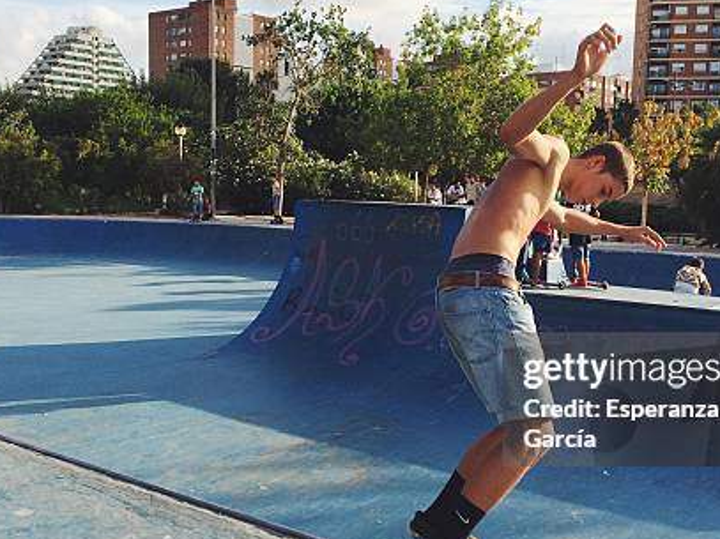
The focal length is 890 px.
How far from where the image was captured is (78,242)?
23599 millimetres

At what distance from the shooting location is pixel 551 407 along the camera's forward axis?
2.86 meters

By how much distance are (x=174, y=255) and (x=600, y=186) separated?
785 inches

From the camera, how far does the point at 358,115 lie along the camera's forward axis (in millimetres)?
45297

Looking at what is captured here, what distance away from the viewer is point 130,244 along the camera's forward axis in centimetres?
2326

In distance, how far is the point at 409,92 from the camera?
97.3ft

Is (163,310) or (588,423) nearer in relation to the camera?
(588,423)

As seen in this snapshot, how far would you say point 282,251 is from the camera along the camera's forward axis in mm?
20347

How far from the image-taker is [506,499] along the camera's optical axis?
4.52 metres

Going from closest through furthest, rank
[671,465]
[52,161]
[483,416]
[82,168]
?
[671,465] < [483,416] < [52,161] < [82,168]

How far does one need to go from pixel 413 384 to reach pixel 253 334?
2349 mm

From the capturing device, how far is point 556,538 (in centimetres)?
403

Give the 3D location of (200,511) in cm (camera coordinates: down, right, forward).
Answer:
(110, -72, 411)

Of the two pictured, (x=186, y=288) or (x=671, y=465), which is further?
(x=186, y=288)

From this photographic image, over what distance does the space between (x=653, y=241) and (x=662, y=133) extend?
33201 millimetres

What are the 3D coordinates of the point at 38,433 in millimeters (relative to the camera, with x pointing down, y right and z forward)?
(1033, -2019, 5737)

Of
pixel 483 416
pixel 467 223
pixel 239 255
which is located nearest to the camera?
pixel 467 223

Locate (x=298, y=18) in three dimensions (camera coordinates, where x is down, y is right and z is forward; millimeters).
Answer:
(-9113, -2234, 32538)

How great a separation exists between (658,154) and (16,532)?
33667 millimetres

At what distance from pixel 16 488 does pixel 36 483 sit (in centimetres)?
10

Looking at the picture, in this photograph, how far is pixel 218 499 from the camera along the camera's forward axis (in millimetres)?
4525

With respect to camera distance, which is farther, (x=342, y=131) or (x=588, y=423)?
(x=342, y=131)

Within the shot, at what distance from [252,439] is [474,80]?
26.0 meters
